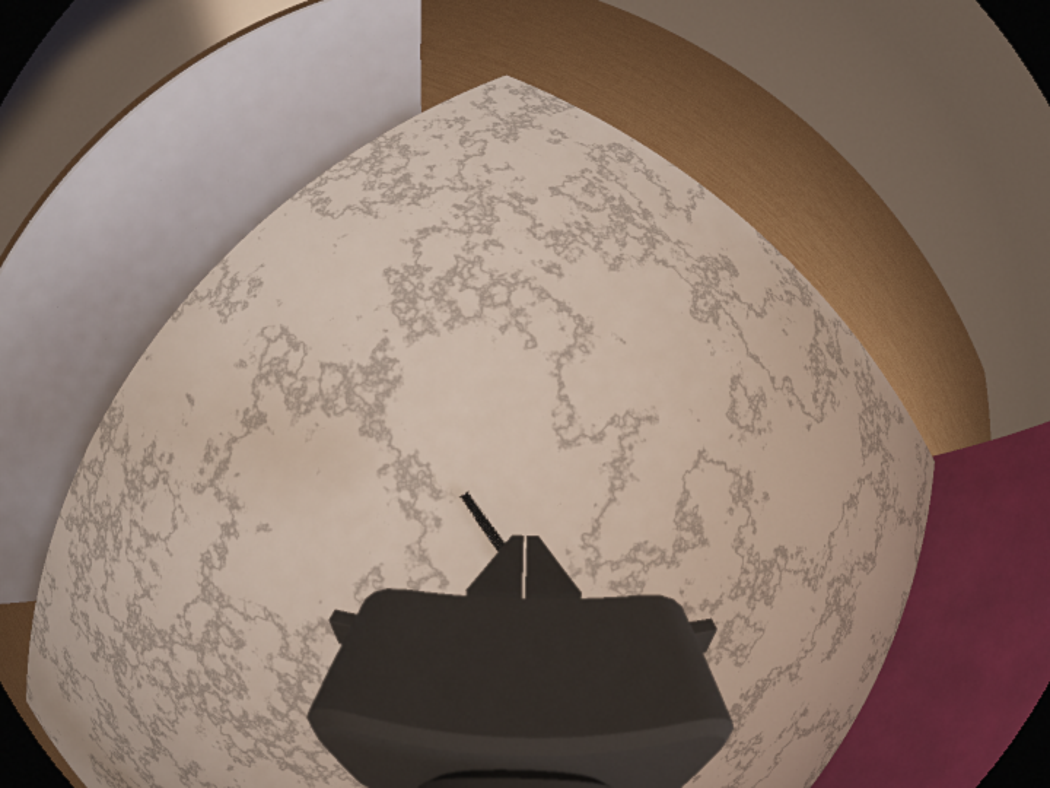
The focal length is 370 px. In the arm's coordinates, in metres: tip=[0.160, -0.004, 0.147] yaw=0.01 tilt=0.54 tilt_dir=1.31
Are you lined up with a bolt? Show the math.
Bolt: pixel (483, 521)
Spot straight below the gripper: (501, 531)
Gap right in the picture: about -0.012 m
Gap up in the picture: about 0.006 m
Picture right, in the arm's axes = (cos(yaw), sin(yaw)) = (cos(0.01), sin(0.01)) = (1.000, 0.010)
Picture up, in the arm's axes = (-sin(yaw), cos(yaw)) = (-0.010, 1.000)
Move = gap right * picture right + gap up * picture up = -0.012 * (1.000, 0.010) + 0.006 * (-0.010, 1.000) = (-0.012, 0.006) m
Goal = tip + move = (0.160, -0.004) + (-0.012, 0.006) = (0.148, 0.002) m
Distance to move = sqrt((-0.012)^2 + 0.006^2) = 0.013 m
Lined up (within 0.02 m)? 0.013 < 0.02, so yes
